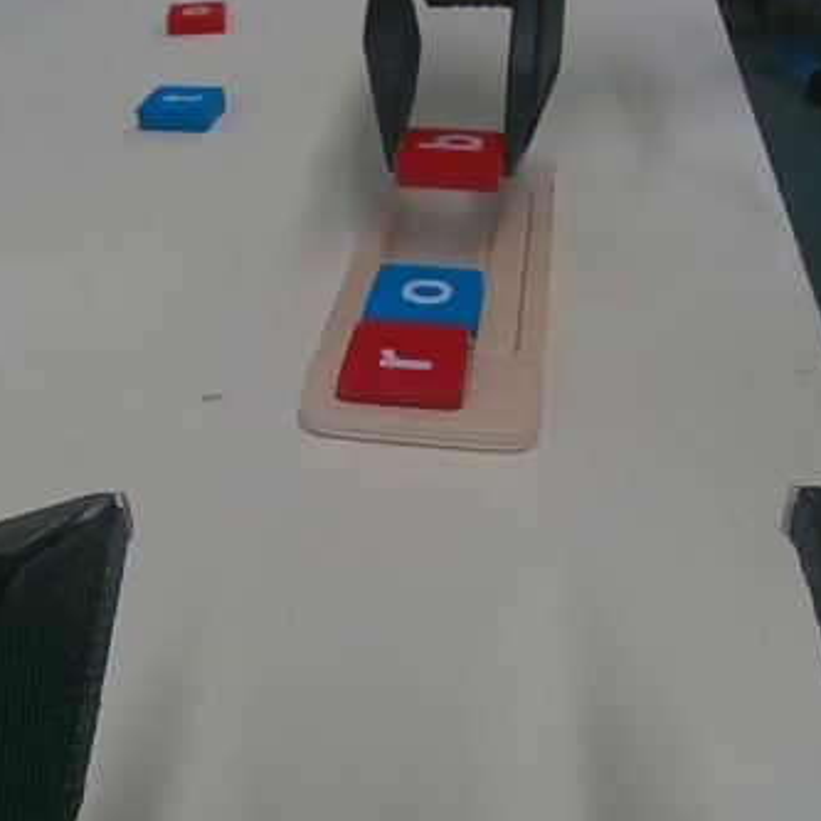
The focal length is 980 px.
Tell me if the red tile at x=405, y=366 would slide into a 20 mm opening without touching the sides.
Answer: No
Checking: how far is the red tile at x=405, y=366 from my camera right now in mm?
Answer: The depth is 262 mm.
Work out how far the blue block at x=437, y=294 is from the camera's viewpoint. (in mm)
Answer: 292 mm.
